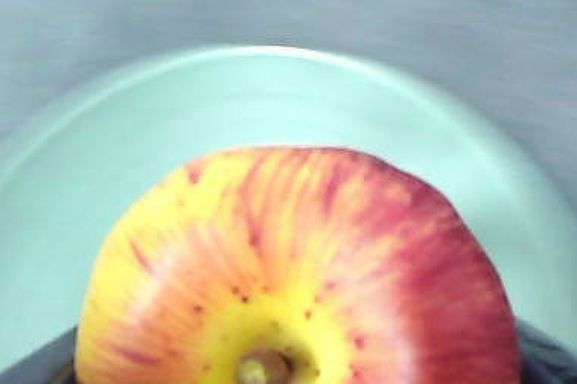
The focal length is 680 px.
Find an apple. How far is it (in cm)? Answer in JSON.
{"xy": [296, 334], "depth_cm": 9.1}
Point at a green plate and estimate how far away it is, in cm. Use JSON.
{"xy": [2, 285], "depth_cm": 23.6}
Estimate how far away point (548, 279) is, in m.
0.210
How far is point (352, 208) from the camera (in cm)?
9.3
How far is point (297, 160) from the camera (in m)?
0.099
